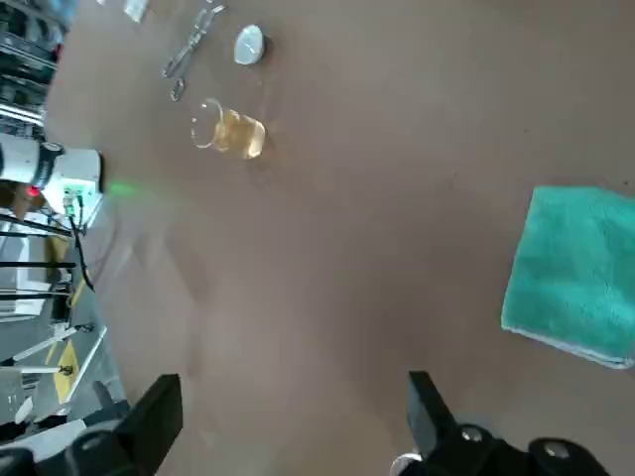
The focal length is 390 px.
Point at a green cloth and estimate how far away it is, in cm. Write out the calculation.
Location: (570, 297)
Opposite edges: (563, 349), (603, 190)
Size in pixels = sqrt((603 - 563)^2 + (349 - 190)^2) = 164 px
Physical size ≈ 14.9 cm
Depth = focal length * physical size / size in pixels = 390 * 14.9 / 164 = 35.4 cm
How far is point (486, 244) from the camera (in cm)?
41.5
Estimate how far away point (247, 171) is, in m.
0.68
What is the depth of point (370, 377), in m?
0.49
